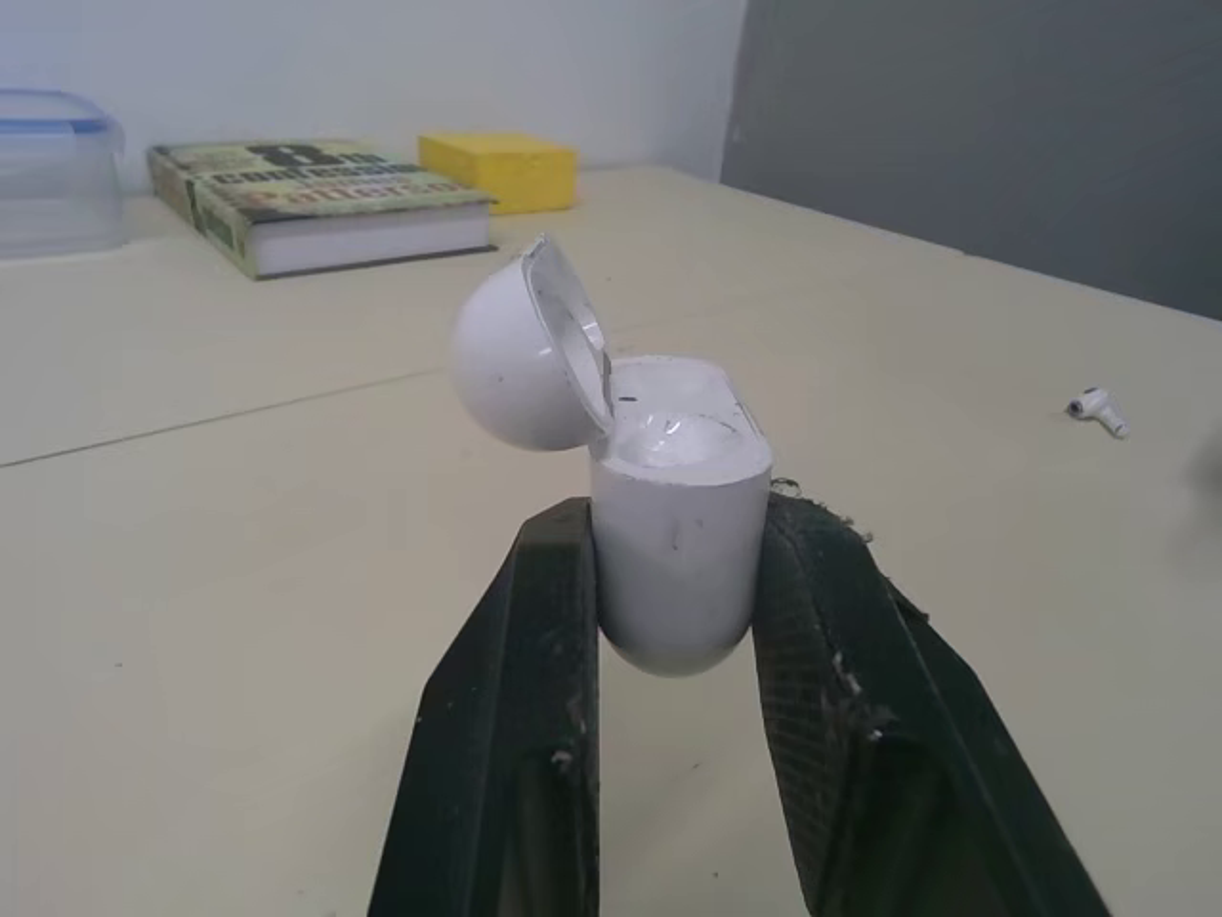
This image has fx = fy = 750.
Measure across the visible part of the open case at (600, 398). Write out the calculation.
Physical size ≈ 4.9 cm
Opposite edges: (514, 260), (745, 631)
Size in pixels = √((745 − 514)² + (631 − 260)²) = 437 px
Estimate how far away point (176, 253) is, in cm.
44.0
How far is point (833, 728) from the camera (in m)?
0.063
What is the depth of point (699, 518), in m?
0.077
